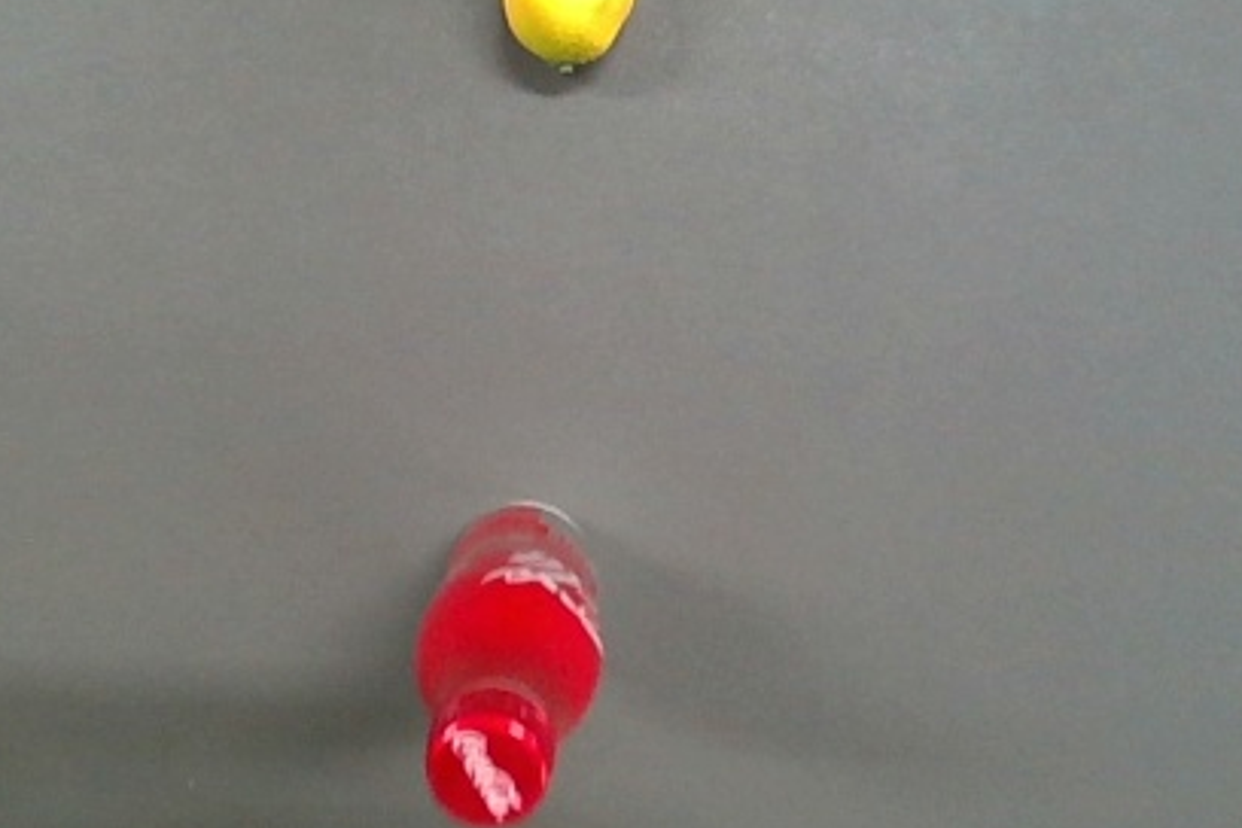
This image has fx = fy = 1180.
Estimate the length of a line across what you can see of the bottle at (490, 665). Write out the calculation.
Real size ≈ 5.1 cm
Endpoints: (415, 665), (601, 665)
Size in the image = 601 - 415 = 186 px
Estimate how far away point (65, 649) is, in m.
0.444
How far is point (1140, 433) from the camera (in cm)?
41.8
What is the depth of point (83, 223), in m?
0.415
